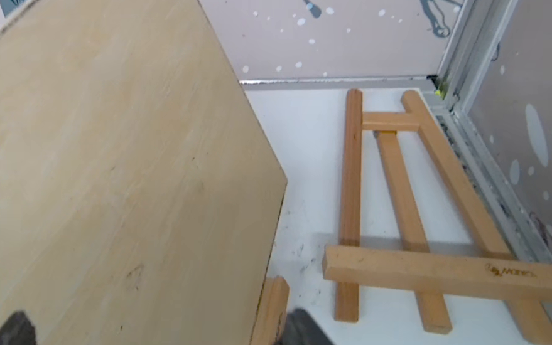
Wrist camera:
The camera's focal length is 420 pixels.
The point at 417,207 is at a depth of 51.8 centimeters.
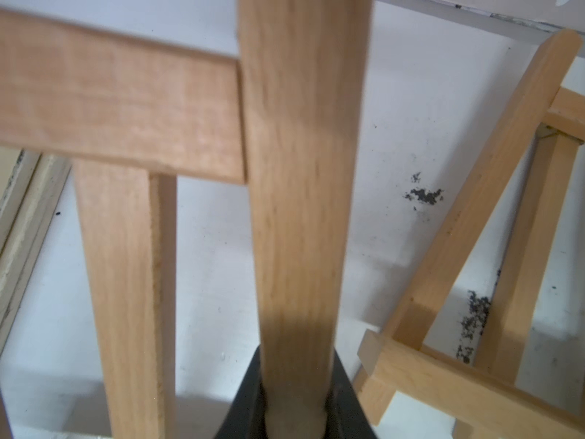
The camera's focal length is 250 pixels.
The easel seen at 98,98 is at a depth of 4.2 centimeters.
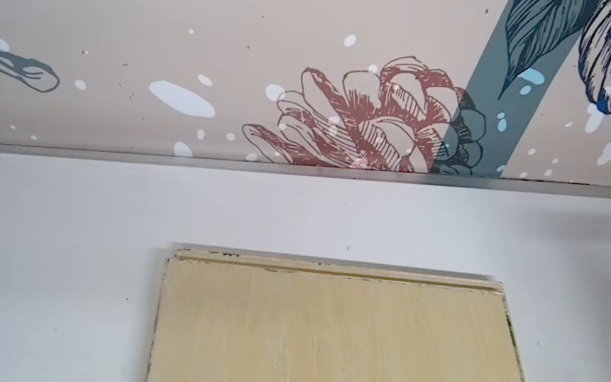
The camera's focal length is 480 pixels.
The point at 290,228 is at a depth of 46.2 centimeters.
